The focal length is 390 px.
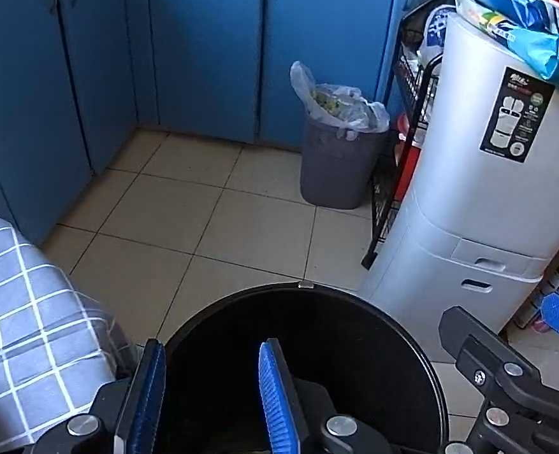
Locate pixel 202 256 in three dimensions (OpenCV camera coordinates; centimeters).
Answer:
(-20.6, 7.8, 103.8)

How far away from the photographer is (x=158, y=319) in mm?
878

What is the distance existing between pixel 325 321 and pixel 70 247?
91.0 centimetres

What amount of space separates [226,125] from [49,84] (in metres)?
0.66

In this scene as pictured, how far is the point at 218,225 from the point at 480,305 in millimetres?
739

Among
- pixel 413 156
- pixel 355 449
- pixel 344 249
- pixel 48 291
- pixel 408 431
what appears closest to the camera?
pixel 355 449

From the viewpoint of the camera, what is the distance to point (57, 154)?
0.94 m

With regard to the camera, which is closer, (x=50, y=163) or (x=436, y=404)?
(x=436, y=404)

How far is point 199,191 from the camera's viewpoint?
48.35 inches

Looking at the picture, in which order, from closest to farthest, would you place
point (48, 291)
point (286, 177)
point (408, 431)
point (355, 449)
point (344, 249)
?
point (355, 449) < point (48, 291) < point (408, 431) < point (344, 249) < point (286, 177)

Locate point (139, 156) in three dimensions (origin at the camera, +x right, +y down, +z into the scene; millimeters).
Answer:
(-490, -260, 1331)

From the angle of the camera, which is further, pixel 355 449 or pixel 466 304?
pixel 466 304

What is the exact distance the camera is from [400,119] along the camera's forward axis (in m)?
0.91

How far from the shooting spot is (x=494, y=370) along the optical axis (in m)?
0.11

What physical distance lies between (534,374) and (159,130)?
152.9cm

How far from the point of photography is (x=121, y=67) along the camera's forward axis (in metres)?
1.17

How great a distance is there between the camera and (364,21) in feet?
3.45

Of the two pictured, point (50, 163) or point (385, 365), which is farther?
point (50, 163)

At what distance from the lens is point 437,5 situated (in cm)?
89.2

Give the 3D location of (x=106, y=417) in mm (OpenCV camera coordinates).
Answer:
(-38, 43, 75)

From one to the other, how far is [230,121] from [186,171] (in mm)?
241

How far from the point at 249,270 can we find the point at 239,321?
0.72 metres

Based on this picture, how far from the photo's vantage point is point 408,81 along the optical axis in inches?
34.24
